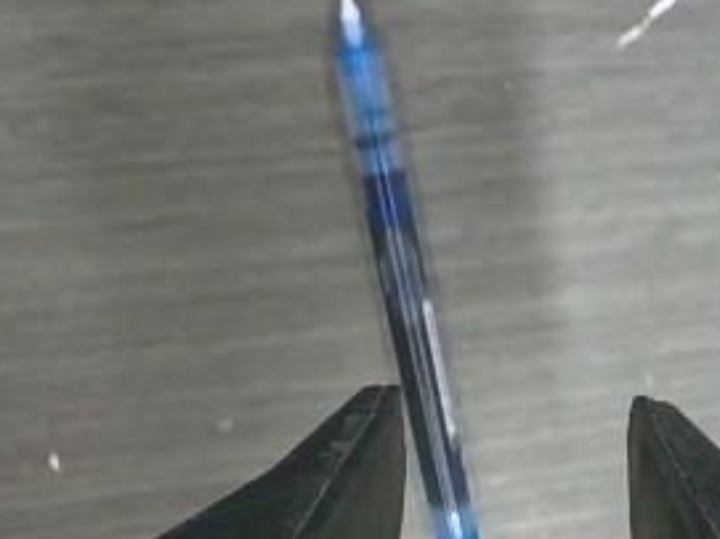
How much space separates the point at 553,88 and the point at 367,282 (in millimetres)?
56

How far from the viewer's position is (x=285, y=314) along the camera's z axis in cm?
22.3

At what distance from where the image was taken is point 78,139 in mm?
218

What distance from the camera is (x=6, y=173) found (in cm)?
22.0

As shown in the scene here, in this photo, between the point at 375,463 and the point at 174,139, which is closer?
the point at 375,463

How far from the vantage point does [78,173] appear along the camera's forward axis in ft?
0.720

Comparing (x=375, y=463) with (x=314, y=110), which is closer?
(x=375, y=463)

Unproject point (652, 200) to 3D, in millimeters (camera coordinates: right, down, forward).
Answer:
(62, -15, 217)

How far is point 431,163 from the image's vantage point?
0.217m

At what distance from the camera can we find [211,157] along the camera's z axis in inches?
8.58

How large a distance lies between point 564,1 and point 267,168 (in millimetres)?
70

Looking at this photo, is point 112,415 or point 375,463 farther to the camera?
point 112,415

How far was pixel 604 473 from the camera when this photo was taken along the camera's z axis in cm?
22.8

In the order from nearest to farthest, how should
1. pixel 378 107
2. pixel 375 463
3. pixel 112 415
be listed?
pixel 375 463 → pixel 378 107 → pixel 112 415

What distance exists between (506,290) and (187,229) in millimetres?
67

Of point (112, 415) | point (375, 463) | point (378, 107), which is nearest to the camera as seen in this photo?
point (375, 463)

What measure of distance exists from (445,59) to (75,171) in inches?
3.04

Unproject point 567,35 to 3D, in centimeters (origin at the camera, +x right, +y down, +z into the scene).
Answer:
(4.3, -4.8, 21.1)

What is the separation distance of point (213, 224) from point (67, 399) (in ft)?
0.159

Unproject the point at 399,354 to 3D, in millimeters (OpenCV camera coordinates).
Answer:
(9, 18, 220)

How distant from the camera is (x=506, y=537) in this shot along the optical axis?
0.760 feet

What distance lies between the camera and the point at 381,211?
0.692 ft

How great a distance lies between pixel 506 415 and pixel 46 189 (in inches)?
4.15
